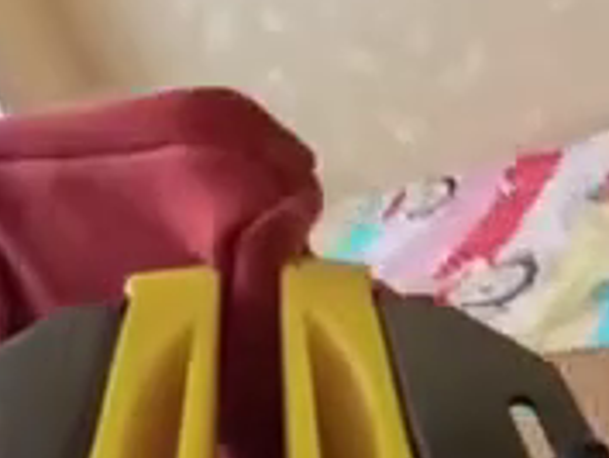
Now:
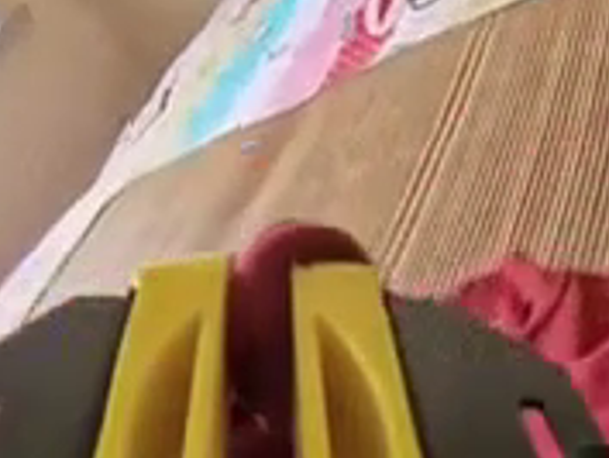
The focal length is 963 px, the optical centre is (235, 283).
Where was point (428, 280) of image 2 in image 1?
out of view
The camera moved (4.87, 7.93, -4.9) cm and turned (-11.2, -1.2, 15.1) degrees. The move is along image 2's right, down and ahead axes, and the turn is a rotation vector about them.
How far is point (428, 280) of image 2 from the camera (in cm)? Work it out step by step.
Same point in image 1: out of view, so can't triangulate
Depth ≈ 68.6 cm
